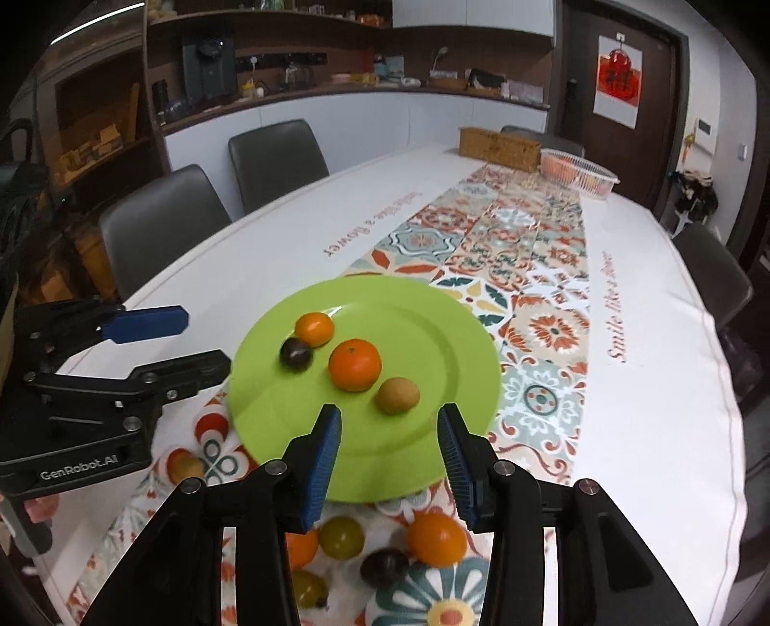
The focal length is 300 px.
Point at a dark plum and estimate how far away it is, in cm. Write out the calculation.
Pixel: (295, 355)
Opposite edges: (281, 347), (310, 365)
Apparent size = √((310 - 281)² + (365 - 347)²) = 34 px
Actual size ≈ 2.8 cm
Distance = focal length × actual size / apparent size = 300 × 2.8 / 34 = 24.7 cm
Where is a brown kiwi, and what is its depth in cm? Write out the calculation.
Pixel: (397, 395)
Opposite edges: (382, 411), (412, 381)
Apparent size = √((412 - 382)² + (411 - 381)²) = 42 px
Actual size ≈ 3.0 cm
Distance = focal length × actual size / apparent size = 300 × 3.0 / 42 = 21.4 cm
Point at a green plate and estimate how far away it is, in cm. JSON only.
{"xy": [433, 328], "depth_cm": 26.4}
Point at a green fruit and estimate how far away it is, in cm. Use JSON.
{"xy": [342, 537], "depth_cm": 13.6}
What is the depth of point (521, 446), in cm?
19.4
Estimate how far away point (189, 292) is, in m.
0.335
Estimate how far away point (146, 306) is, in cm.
32.1
